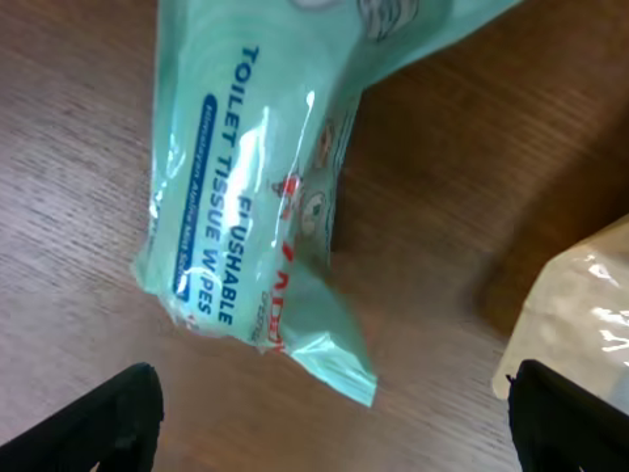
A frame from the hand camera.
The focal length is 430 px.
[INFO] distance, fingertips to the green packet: 0.069 metres
